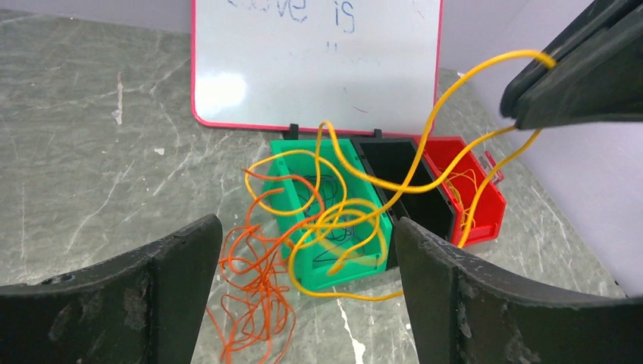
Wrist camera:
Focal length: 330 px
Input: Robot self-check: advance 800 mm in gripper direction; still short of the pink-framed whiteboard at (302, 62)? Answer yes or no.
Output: No.
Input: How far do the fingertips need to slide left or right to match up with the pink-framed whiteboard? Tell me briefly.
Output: 26 mm left to line up with the pink-framed whiteboard.
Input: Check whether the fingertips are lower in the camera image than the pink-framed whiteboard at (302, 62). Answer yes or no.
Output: Yes.
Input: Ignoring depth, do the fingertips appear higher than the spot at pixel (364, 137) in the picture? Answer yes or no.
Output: No.
